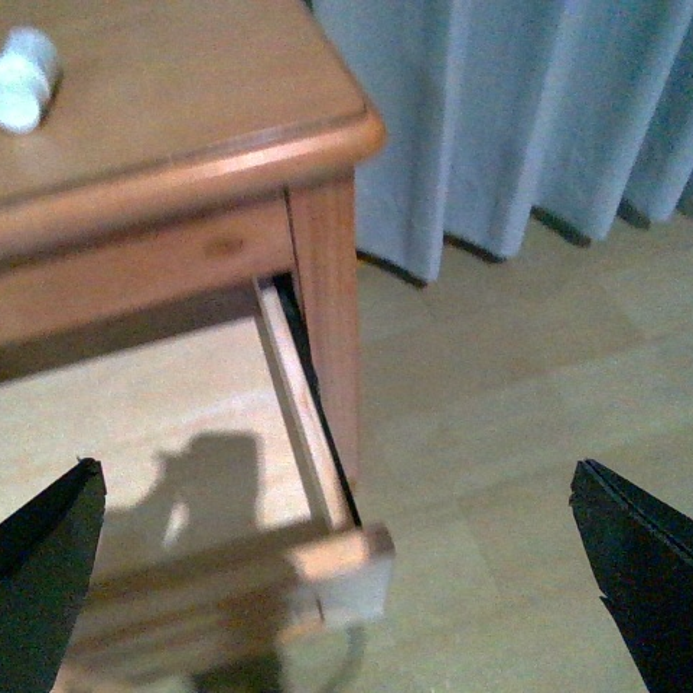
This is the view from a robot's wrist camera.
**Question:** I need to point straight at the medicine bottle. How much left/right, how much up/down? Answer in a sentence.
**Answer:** Shift it 0.147 m left and 0.044 m up.

